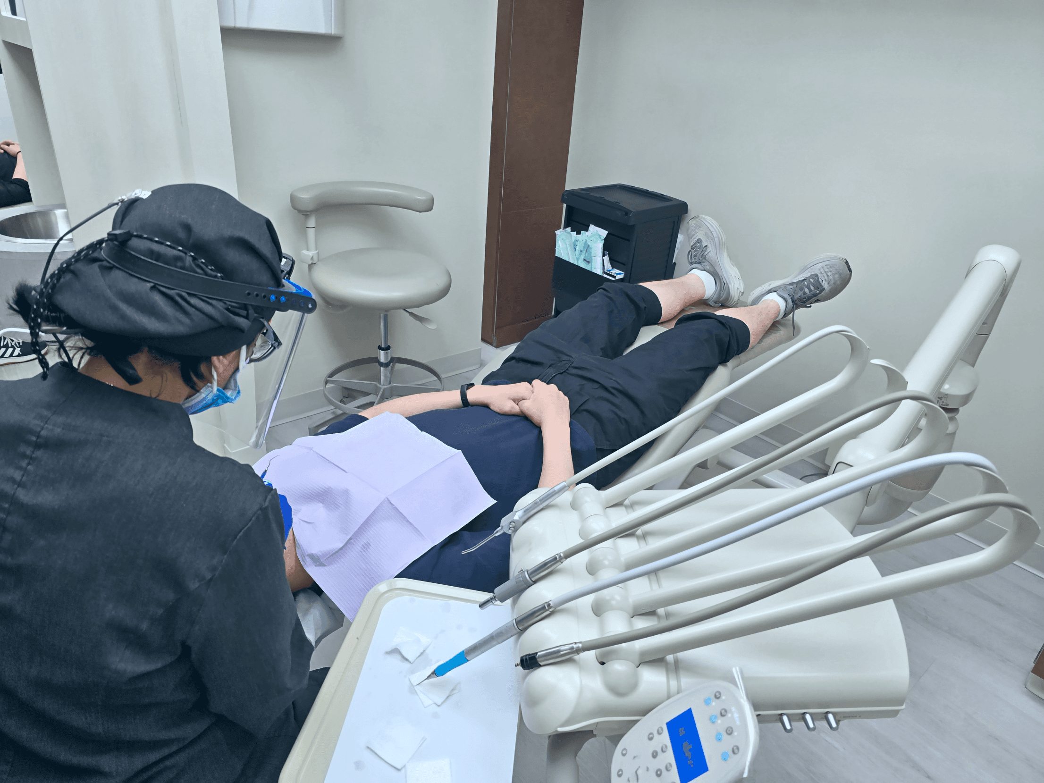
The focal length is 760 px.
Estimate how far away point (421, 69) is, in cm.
231.0
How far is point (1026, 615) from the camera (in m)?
1.852
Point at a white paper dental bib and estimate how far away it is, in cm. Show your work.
Pixel: (371, 501)
Edge pixels: (293, 520), (473, 476)
Size in pixels = √((473 − 293)² + (520 − 476)²) = 185 px
Actual size ≈ 30.9 cm
Distance = focal length × actual size / size in pixels = 760 × 30.9 / 185 = 126.9 cm
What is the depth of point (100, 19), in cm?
166.5
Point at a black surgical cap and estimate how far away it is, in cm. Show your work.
Pixel: (166, 307)
Edge pixels: (55, 309), (277, 242)
Size in pixels = √((277 − 55)² + (309 − 242)²) = 232 px
Actual size ≈ 25.4 cm
Distance = focal length × actual size / size in pixels = 760 × 25.4 / 232 = 83.2 cm
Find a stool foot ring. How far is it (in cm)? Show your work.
Pixel: (377, 387)
Edge pixels: (323, 391), (442, 377)
Size in pixels = √((442 − 323)² + (391 − 377)²) = 120 px
Actual size ≈ 39.0 cm
Distance = focal length × actual size / size in pixels = 760 × 39.0 / 120 = 247.0 cm
